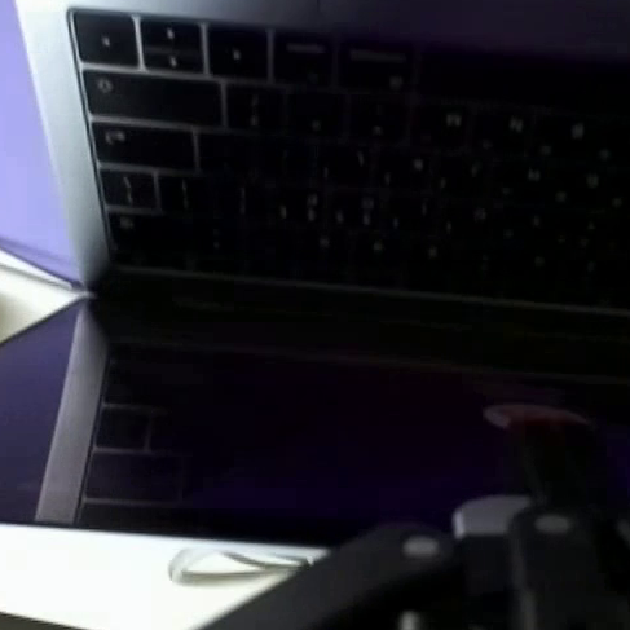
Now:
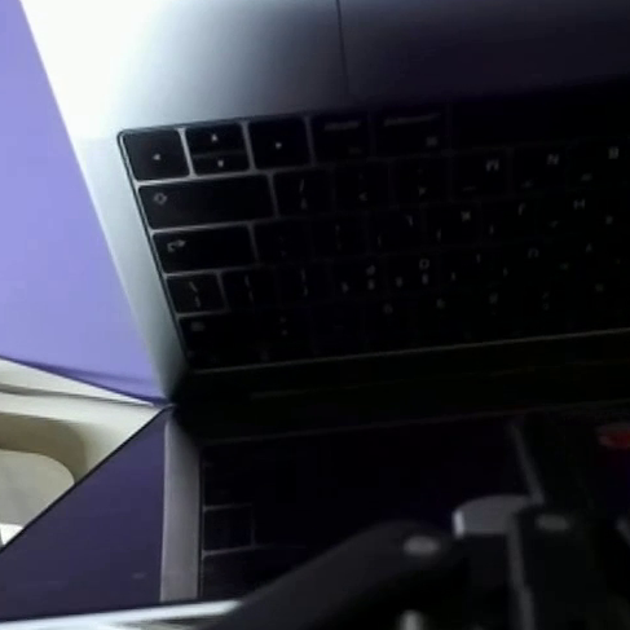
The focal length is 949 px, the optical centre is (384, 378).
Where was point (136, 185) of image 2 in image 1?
[80, 66]
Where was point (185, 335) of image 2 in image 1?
[112, 229]
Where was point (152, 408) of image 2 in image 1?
[69, 291]
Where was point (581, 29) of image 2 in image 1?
out of view
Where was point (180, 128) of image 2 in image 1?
[135, 17]
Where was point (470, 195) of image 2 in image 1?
[425, 143]
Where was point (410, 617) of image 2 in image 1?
on the gripper
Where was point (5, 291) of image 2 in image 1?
out of view
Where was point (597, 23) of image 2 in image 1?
out of view
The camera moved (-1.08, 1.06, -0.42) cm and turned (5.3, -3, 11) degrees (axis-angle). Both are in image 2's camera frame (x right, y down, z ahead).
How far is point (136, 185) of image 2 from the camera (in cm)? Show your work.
Match in image 1: (80, 66)
Lens distortion: small
Corrected for the turn = (80, 66) rotated by (-5.3, 3, -11) degrees = (97, 220)
Disparity in x = 97 - 136 = -39 px
Pixels from centre = 97 - 384 = -287 px
Depth = (focal length * move right - pixels from centre * move ahead) / disparity = (949 * (-1.08) - (-287) * (-0.42)) / (-39) = (-1024.92 - 120.54) / (-39) = -1145.46 / (-39) = 29.4 cm
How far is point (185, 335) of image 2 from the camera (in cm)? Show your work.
Match in image 1: (112, 229)
Lens distortion: small
Corrected for the turn = (112, 229) rotated by (-5.3, 3, -11) degrees = (152, 367)
Disparity in x = 152 - 185 = -33 px
Pixels from centre = 152 - 384 = -232 px
Depth = (focal length * move right - pixels from centre * move ahead) / disparity = (949 * (-1.08) - (-232) * (-0.42)) / (-33) = (-1024.92 - 97.44) / (-33) = -1122.36 / (-33) = 34.0 cm
